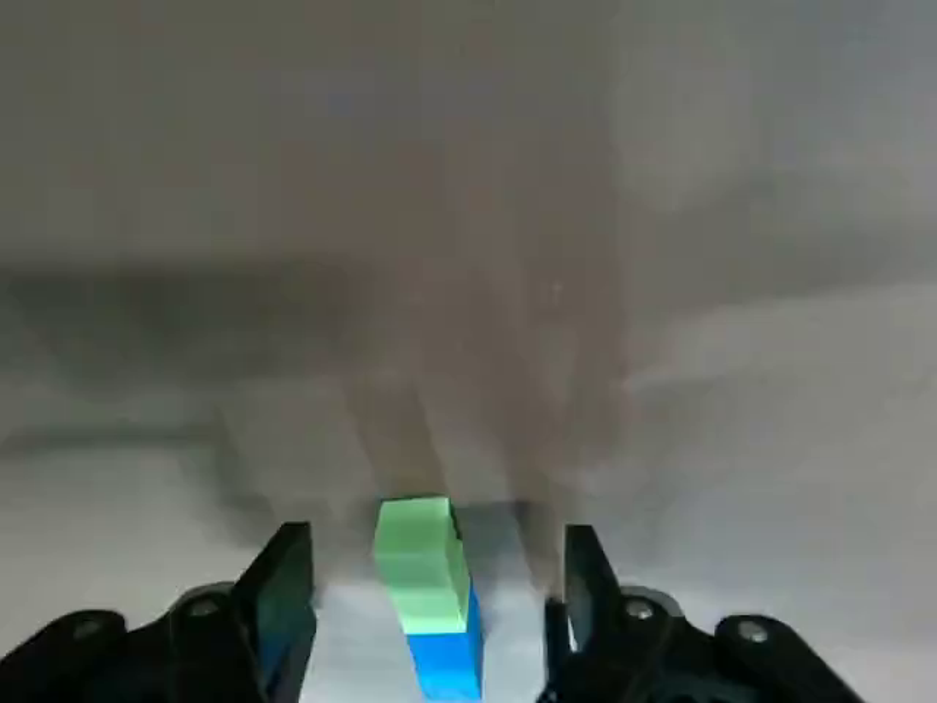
Q1. Figure out the distance from the fingertips to the green cube located at 419,566. A rough figure will do.
A1. 1 centimetre

